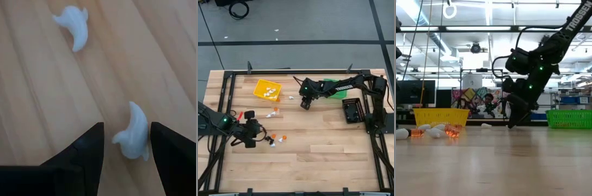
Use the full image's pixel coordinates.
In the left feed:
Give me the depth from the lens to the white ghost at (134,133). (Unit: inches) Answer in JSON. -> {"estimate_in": 4.0}
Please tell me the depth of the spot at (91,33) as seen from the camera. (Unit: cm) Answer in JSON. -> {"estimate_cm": 12.6}
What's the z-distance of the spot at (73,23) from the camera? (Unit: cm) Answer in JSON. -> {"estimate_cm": 11.6}
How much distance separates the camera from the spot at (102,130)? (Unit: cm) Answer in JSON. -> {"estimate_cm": 9.3}
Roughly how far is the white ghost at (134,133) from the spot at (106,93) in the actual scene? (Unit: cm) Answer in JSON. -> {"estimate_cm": 3.2}
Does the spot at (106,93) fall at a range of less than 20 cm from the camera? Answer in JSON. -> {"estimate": true}
